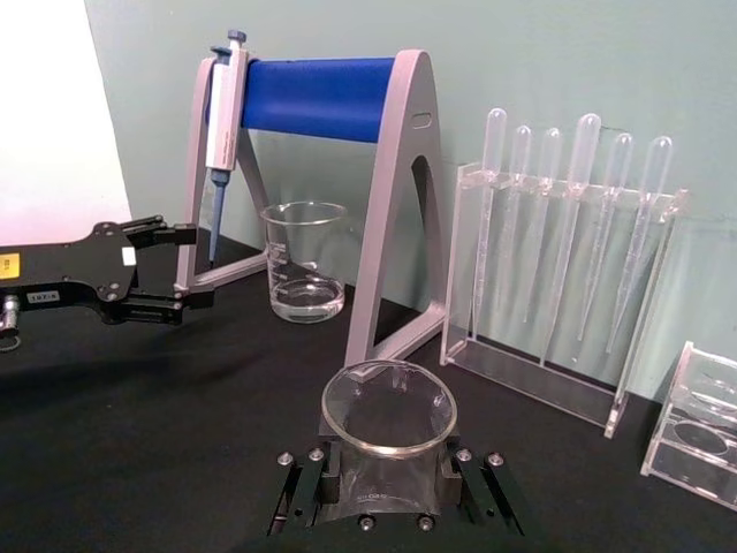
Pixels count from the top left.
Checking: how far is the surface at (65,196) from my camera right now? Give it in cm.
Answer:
It's about 89.8 cm away.
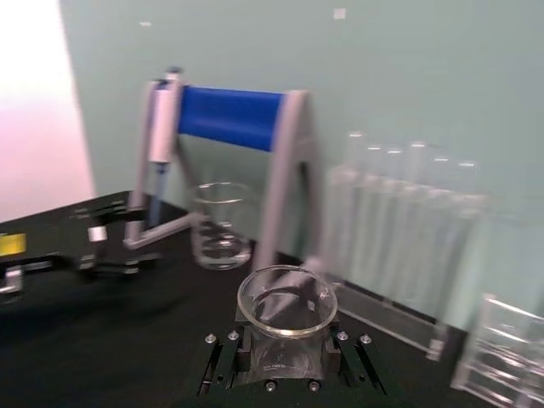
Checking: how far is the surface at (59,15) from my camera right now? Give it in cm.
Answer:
It's about 83.8 cm away.
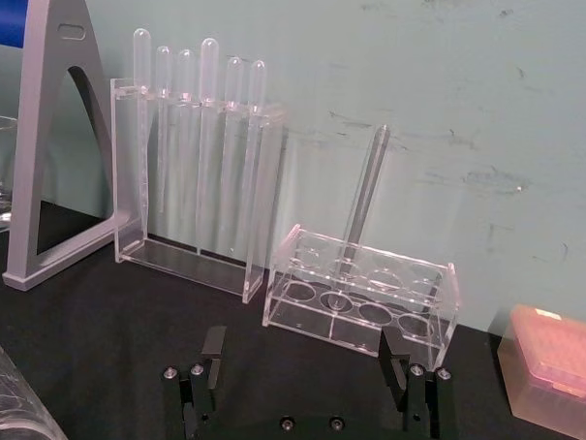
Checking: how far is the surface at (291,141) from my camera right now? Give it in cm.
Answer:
It's about 38.1 cm away.
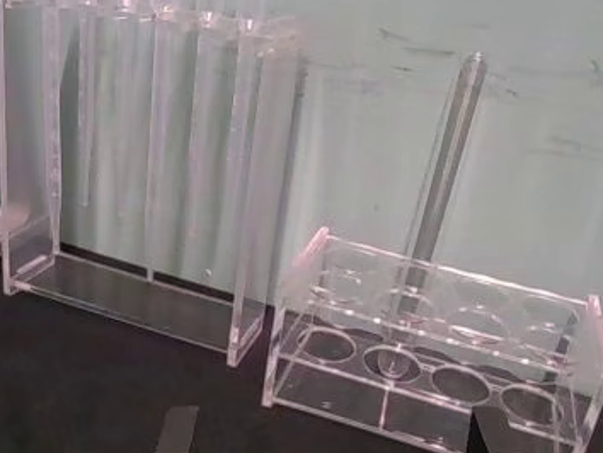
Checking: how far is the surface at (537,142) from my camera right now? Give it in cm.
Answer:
It's about 35.2 cm away.
